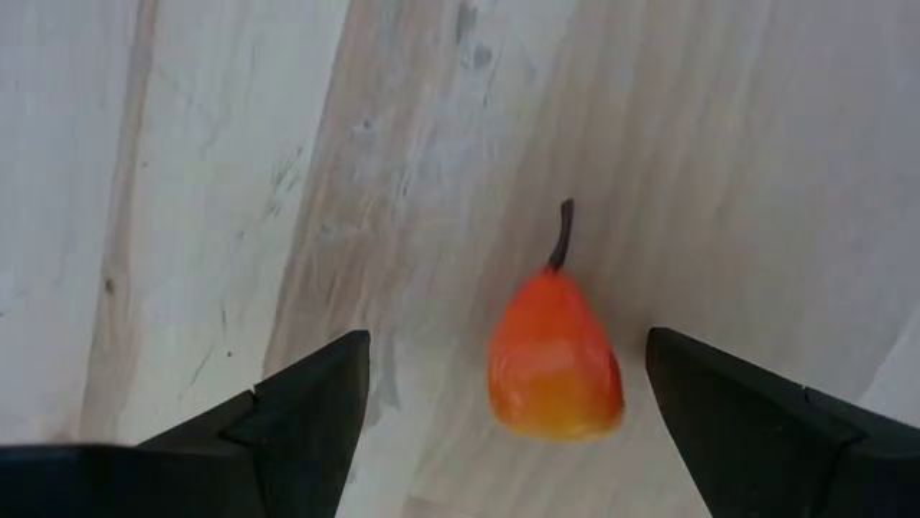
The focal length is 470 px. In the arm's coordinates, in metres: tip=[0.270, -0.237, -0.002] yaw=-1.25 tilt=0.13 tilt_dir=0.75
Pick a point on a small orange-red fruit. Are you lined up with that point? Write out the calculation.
Small orange-red fruit: at (552, 359)
Where the gripper would land: (506, 344)
Gap right in the picture ≈ 0.008 m
Gap up in the picture ≈ 0.006 m, after correcting for the viewing angle (in raw pixels, the point is below the landing spot)
Picture right, in the arm's axes = (cos(yaw), sin(yaw)) = (cos(-1.25), sin(-1.25)) = (0.315, -0.949)
Picture up, in the arm's axes = (-sin(yaw), cos(yaw)) = (0.949, 0.315)
Move = gap right × picture right + gap up × picture up = 0.008 × (0.315, -0.949) + 0.006 × (0.949, 0.315) = (0.008, -0.006) m
Goal = tip + move = (0.270, -0.237) + (0.008, -0.006) = (0.278, -0.243) m
Length of the move = √(0.008² + (-0.006)²) = 0.010 m
Lined up (within 0.02 m)? 0.010 < 0.02, so yes
